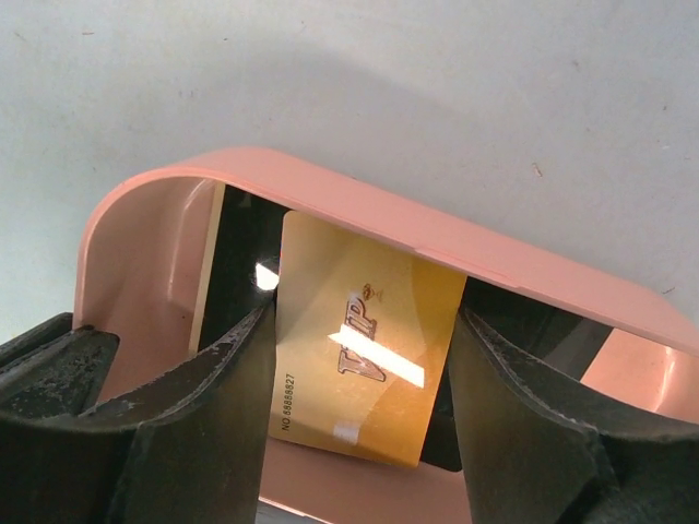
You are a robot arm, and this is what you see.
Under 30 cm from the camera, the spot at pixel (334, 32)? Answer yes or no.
Yes
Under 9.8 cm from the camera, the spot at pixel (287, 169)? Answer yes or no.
No
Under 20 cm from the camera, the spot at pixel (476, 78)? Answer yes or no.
Yes
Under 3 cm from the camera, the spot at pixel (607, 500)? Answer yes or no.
No
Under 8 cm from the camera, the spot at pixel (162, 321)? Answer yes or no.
No
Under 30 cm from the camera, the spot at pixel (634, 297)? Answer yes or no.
Yes
